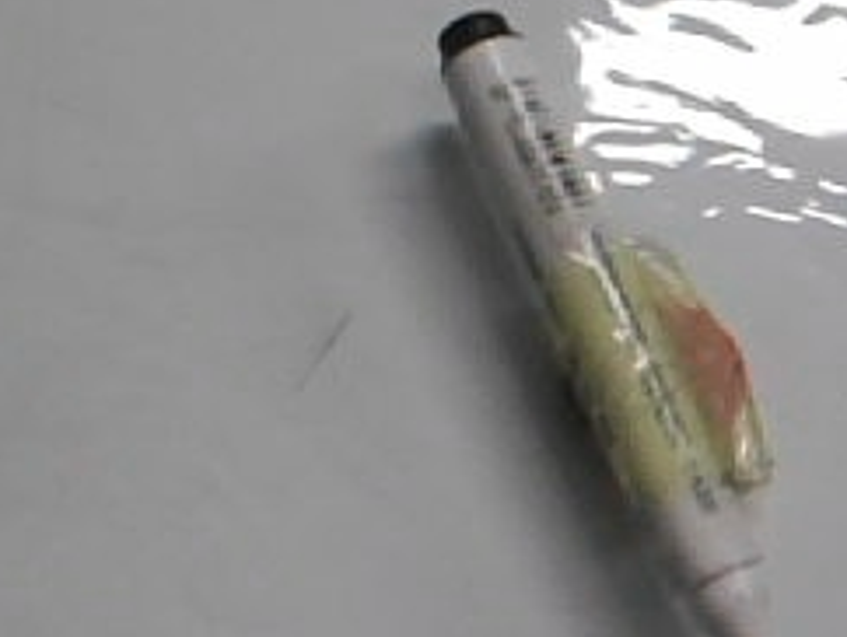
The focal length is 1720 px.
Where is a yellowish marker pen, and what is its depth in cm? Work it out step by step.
Pixel: (659, 376)
Endpoints: (477, 10), (762, 580)
Apparent span = sqrt((762 - 477)**2 + (580 - 10)**2) = 637 px
True span ~ 10.7 cm
Depth = focal length * true span / apparent span = 1720 * 10.7 / 637 = 28.9 cm
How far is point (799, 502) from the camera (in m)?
0.30
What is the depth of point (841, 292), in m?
0.31
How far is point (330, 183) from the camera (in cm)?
31.0
